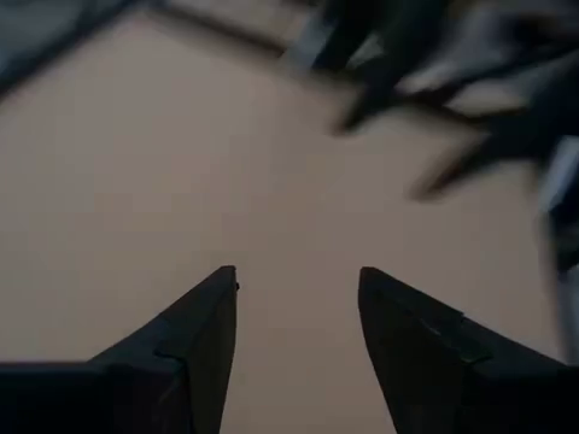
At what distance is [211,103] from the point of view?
53.9cm

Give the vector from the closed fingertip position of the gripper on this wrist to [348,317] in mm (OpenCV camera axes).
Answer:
(54, 82, 289)

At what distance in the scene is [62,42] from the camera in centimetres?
53.1

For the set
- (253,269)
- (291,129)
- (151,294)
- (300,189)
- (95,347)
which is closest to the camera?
(95,347)

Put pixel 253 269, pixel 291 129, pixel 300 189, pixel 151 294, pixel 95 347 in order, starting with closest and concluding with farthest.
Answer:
pixel 95 347
pixel 151 294
pixel 253 269
pixel 300 189
pixel 291 129

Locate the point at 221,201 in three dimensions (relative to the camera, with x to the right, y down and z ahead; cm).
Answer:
(-7.8, -1.7, 44.3)

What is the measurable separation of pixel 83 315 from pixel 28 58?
369 millimetres

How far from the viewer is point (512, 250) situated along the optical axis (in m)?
0.517

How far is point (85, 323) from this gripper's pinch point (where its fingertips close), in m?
0.295

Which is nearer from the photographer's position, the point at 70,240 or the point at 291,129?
the point at 70,240

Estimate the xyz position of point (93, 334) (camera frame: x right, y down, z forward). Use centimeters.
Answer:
(-16.9, 10.1, 32.6)

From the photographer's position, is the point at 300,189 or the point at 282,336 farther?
the point at 300,189

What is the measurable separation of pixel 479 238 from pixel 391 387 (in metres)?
0.481

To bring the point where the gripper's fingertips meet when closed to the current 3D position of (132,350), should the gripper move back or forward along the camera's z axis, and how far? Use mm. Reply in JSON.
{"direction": "back", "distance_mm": 49}

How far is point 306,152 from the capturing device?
0.527m

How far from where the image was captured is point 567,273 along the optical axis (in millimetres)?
519

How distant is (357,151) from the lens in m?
0.555

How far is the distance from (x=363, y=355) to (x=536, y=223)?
1.151ft

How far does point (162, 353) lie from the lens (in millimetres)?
59

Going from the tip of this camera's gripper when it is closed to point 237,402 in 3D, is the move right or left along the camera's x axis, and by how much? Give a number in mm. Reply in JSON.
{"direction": "left", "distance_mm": 49}

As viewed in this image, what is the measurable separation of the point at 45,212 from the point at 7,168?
73 mm

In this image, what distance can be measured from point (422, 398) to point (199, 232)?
0.359 m

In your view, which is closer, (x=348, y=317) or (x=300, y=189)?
(x=348, y=317)

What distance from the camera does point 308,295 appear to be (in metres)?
0.402

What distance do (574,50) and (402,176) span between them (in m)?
0.382

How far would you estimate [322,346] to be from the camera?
14.72 inches

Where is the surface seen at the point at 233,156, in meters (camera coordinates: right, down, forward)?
(-0.071, -0.077, 0.490)
